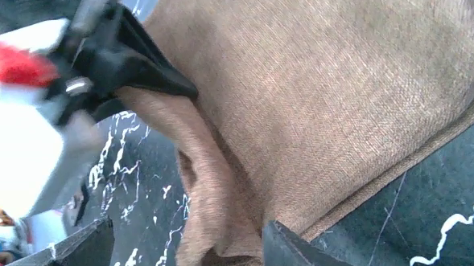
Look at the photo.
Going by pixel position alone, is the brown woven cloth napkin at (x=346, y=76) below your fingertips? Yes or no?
no
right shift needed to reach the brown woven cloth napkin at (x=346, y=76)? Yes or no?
yes
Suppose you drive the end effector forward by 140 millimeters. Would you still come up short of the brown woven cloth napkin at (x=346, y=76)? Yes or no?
no
